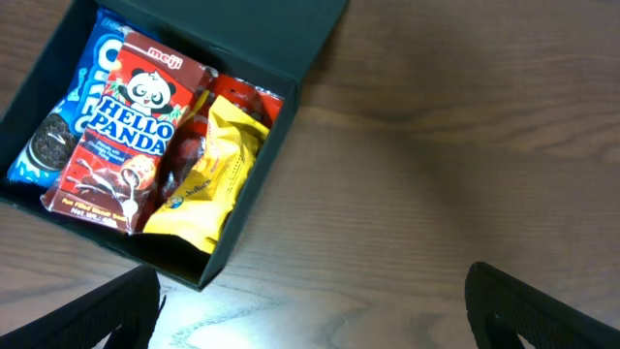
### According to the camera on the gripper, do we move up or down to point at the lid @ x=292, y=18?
Up.

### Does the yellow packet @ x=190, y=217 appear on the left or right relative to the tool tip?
Left.

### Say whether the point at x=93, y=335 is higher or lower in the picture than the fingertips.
Lower.

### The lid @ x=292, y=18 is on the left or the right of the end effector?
Left.

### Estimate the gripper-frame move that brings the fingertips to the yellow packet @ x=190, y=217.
90 mm left, 59 mm down, 131 mm forward.

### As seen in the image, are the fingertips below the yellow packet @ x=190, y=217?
Yes.

